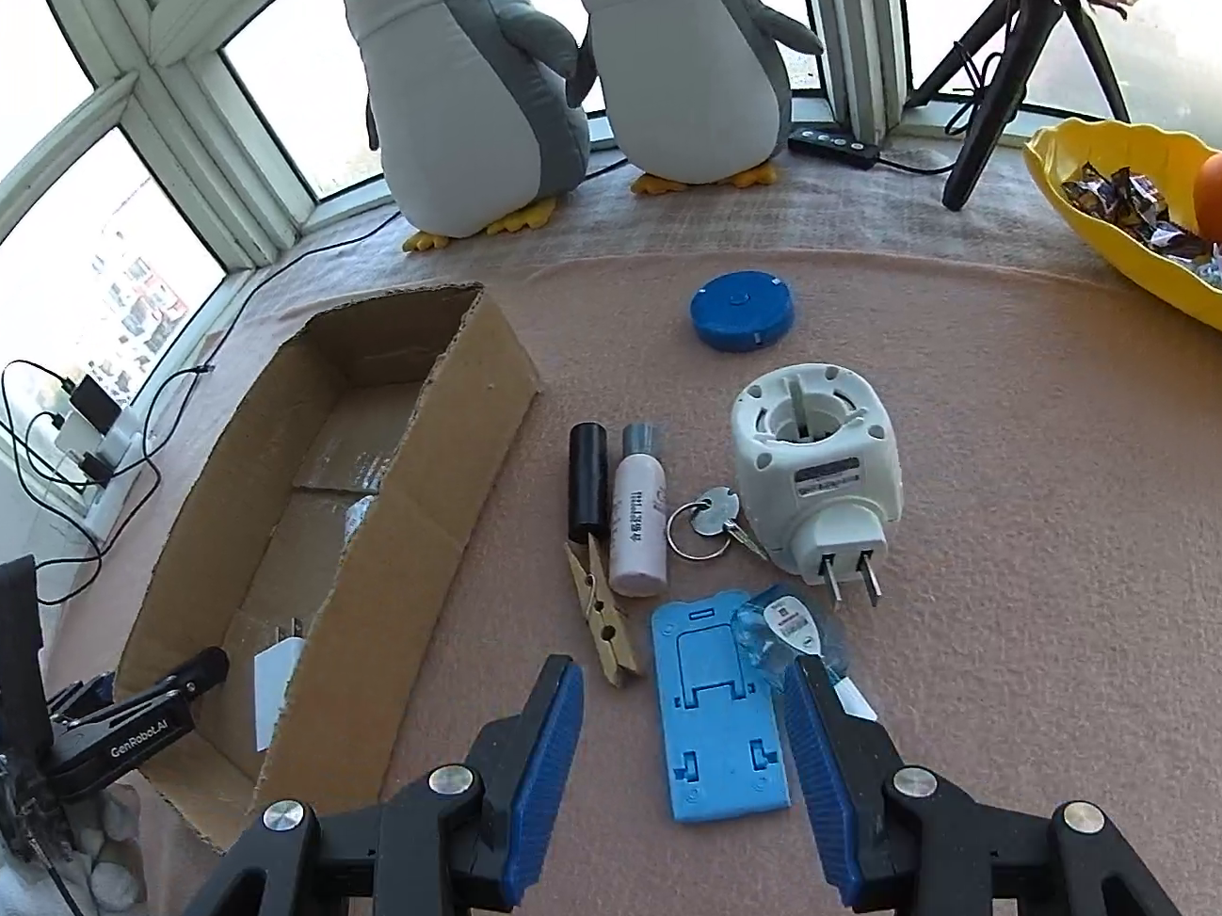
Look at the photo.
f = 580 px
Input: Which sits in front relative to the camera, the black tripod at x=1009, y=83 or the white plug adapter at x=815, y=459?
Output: The white plug adapter
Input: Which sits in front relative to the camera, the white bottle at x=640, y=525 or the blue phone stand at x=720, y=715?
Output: The blue phone stand
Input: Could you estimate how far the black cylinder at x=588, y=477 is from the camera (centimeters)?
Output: About 22.9 cm
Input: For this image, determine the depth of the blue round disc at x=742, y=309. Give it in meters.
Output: About 0.259 m
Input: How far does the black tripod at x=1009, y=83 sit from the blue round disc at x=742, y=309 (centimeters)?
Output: About 21.9 cm
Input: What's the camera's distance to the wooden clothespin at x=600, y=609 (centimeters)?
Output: About 20.7 cm
